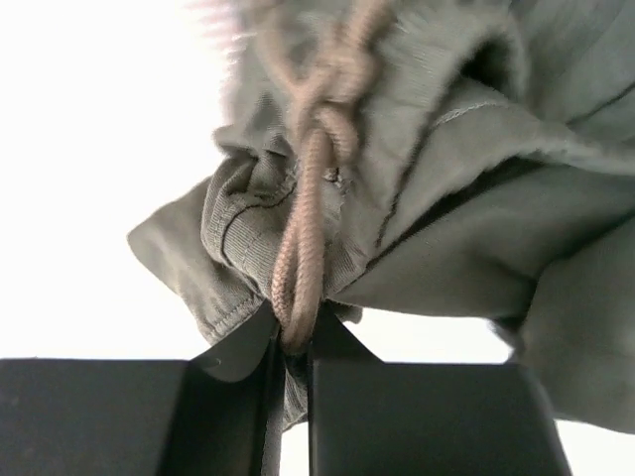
How far back from pixel 410,207 is pixel 37,272 along the optical axis? 27 centimeters
shorts visible? yes
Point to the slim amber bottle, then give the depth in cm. I can't find the slim amber bottle in this picture.
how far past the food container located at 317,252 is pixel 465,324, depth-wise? No food container in view, so I can't say.
How far is pixel 148,141 from me, looking through this camera? 32 centimeters
